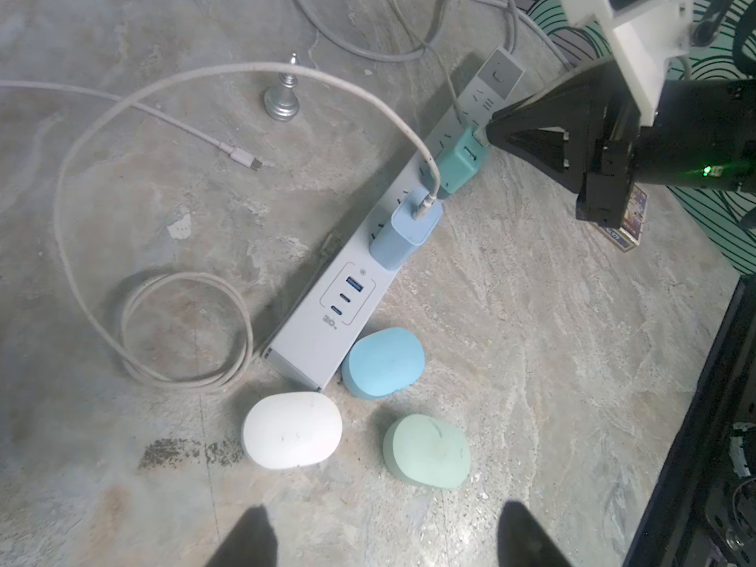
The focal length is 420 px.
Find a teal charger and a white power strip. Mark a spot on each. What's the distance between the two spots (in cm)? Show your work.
Teal charger: at (385, 360), depth ~ 28.7 cm
White power strip: at (314, 339), depth ~ 26.7 cm
Offset in the image plane ~ 4.8 cm
Depth offset = 28.7 - 26.7 = 2.0 cm
Straight-line distance = sqrt(offset in the image plane**2 + depth offset**2) = sqrt(4.8**2 + 2.0**2) = 5.2 cm
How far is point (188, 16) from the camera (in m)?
0.36
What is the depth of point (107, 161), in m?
0.29
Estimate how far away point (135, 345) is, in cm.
25.7
